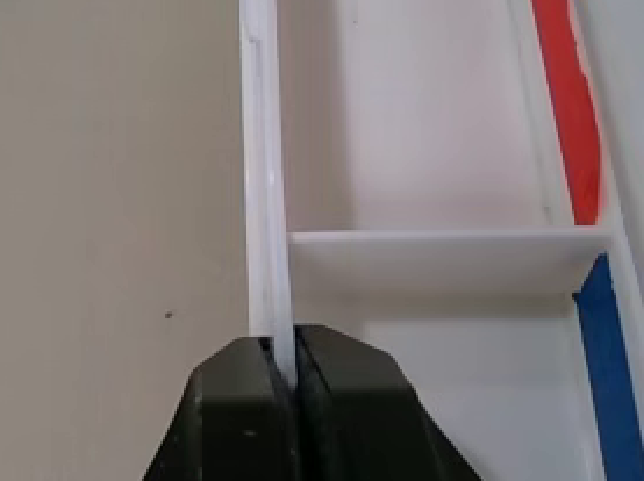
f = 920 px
### farther from camera: the point at [533, 219] or the point at [52, 233]? Answer in JSON.
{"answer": "point at [52, 233]"}

### Straight-line distance, the case seen at [261, 70] to the point at [38, 196], in centimeters? A rough figure will do. Answer in JSON.
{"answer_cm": 4}

### Estimate the true distance between the point at [119, 154] and the point at [575, 49]. (in centimeters) A rough figure will do. Answer in JSON.
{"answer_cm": 7}

### What distance separates the case seen at [261, 70] from the camera, in centimeters? A rough figure will do. Answer in JSON.
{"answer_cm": 12}

